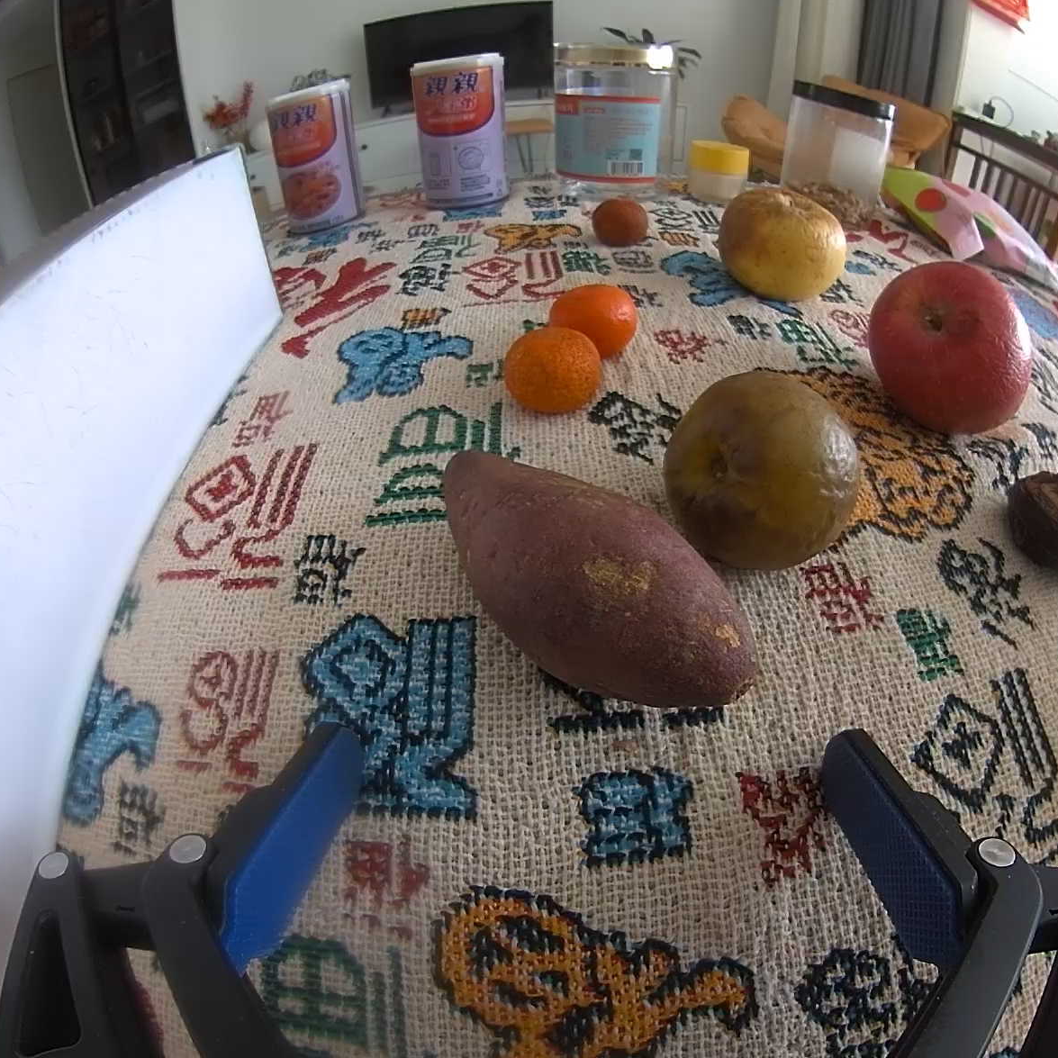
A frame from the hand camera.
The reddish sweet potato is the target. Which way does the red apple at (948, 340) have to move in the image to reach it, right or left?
left

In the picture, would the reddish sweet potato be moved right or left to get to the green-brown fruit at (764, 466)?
right

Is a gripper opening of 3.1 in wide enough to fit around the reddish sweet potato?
yes

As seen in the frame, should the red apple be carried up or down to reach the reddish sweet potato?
down

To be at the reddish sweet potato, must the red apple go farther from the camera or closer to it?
closer

